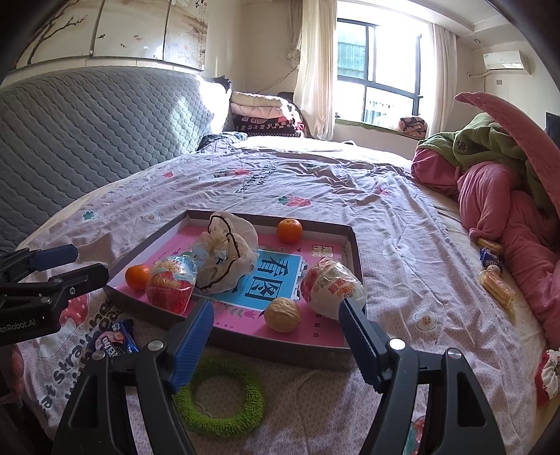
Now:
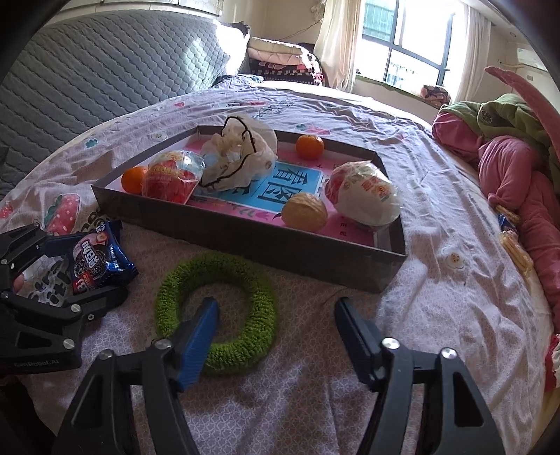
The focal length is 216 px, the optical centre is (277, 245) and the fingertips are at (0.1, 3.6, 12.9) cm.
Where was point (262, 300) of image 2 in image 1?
[252, 389]
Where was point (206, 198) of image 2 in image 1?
[201, 297]
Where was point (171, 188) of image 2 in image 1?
[172, 298]
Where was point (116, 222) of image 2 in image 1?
[128, 321]
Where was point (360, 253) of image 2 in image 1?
[326, 351]
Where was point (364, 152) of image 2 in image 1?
[341, 229]
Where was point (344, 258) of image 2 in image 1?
[313, 355]
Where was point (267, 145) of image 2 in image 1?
[248, 247]
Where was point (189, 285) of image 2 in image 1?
[198, 379]
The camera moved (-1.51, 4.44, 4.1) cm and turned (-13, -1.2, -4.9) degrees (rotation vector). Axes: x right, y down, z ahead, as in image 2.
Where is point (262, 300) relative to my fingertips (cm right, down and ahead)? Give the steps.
Match in image 1: (252, 389)
Lens distortion: too large to triangulate
Depth ≈ 11.5 cm
Right of the camera = (x − centre x) × depth ÷ focal length = (262 − 277) × 11.5 ÷ 216 = -0.8 cm
Down from the camera = (y − centre y) × depth ÷ focal length = (300 − 245) × 11.5 ÷ 216 = 2.9 cm
From the fingertips = (right, down, depth) − fingertips = (-0.8, 2.9, 11.5) − (0.1, 3.6, 12.9) = (-0.9, -0.7, -1.4) cm
Between the fingers? yes
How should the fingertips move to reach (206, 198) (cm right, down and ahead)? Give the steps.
Match in image 1: (201, 297)
Lens distortion: too large to triangulate
Depth ≈ 19.8 cm
Right of the camera ≈ -7.0 cm
Down from the camera ≈ -4.6 cm
From the fingertips = (right, down, depth) − fingertips = (-7.0, -4.6, 19.8) − (0.1, 3.6, 12.9) = (-7.1, -8.2, 6.9) cm
Between the fingers? no
